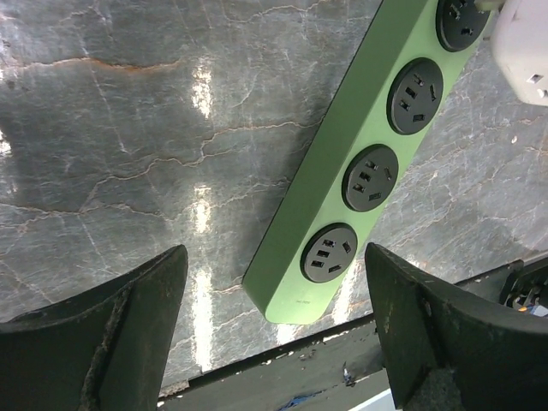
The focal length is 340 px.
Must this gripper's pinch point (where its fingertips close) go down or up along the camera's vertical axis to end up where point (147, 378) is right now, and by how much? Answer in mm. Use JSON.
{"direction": "down", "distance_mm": 35}

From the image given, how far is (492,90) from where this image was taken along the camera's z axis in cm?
24.0

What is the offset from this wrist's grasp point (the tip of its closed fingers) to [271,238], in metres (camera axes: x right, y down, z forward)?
(-0.003, -0.001, 0.037)

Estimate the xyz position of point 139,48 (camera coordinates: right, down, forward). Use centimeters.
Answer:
(-5.2, -5.9, 12.4)

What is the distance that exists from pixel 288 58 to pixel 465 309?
0.418ft

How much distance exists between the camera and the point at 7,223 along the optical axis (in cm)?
12.7

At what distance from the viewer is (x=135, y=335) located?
95mm

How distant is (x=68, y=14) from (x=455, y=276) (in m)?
0.366

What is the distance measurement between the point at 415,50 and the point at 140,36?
118 millimetres

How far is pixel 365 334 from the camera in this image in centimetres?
29.6

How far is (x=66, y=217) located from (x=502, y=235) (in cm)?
39.3

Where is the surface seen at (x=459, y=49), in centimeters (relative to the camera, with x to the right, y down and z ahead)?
(8.9, -7.7, 16.3)

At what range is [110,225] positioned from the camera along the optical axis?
14.7 centimetres

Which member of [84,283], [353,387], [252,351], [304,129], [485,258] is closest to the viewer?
[84,283]

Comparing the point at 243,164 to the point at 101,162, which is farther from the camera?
the point at 243,164

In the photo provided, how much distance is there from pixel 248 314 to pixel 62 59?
165 mm

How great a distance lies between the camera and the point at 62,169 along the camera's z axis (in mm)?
129

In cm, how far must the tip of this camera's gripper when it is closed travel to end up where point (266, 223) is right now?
4.2

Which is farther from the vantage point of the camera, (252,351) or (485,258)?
(485,258)

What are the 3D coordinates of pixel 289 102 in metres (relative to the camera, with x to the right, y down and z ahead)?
(0.005, -0.051, 0.164)

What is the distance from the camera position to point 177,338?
0.192 m

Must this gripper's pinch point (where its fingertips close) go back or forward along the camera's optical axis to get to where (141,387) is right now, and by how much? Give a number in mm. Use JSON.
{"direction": "back", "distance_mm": 50}

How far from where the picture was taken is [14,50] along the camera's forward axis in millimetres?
108

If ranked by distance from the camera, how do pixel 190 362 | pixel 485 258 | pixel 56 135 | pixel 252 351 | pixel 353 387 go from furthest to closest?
pixel 485 258
pixel 353 387
pixel 252 351
pixel 190 362
pixel 56 135

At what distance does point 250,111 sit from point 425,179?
0.152m

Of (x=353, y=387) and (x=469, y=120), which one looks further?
(x=353, y=387)

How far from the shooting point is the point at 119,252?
0.505ft
